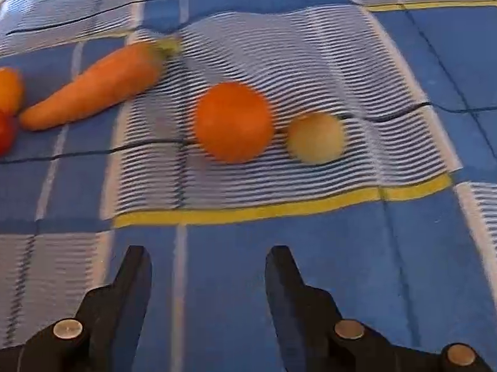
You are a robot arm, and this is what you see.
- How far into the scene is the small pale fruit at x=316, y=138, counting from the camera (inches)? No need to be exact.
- approximately 7 in
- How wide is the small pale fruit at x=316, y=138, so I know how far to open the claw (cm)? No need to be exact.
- approximately 3 cm
